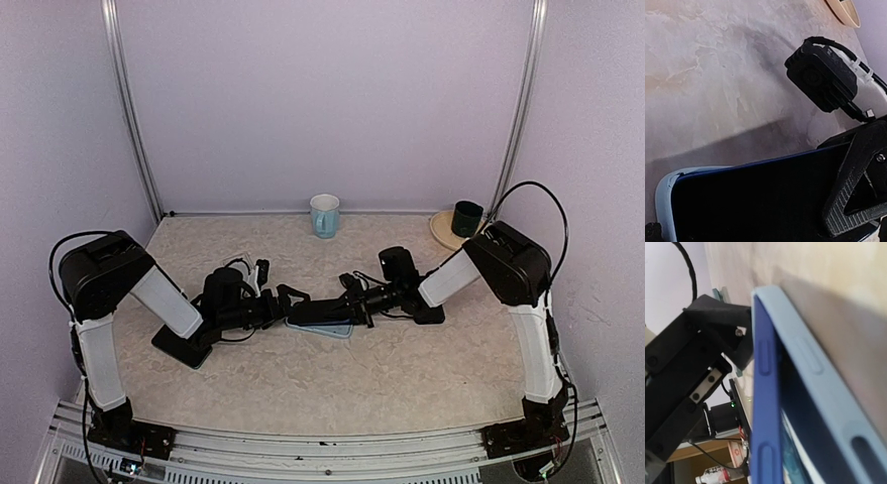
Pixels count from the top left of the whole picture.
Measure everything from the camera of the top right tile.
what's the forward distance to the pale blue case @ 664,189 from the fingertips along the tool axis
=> 0.016 m
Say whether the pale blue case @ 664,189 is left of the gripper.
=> yes
